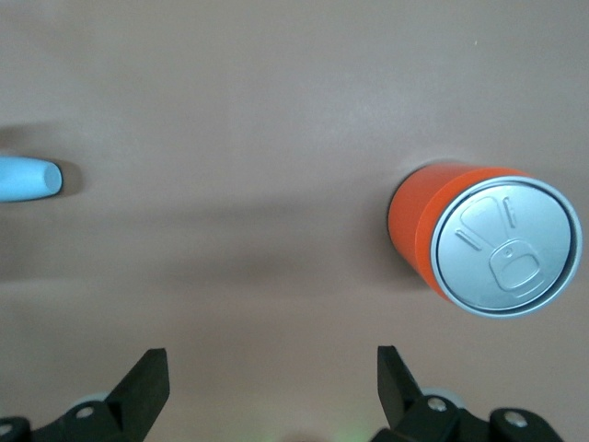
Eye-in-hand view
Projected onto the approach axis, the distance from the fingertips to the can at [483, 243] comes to 24.2 cm.
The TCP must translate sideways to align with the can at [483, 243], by 22.7 cm to the right.
